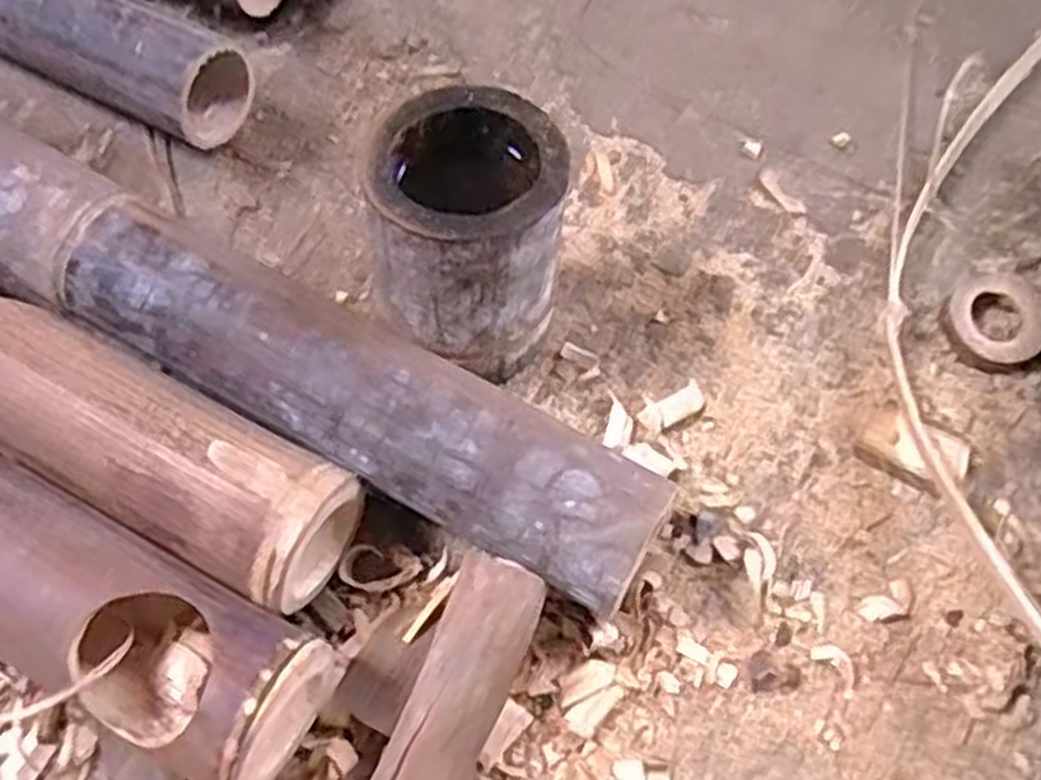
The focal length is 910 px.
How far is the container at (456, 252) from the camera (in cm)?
48.8
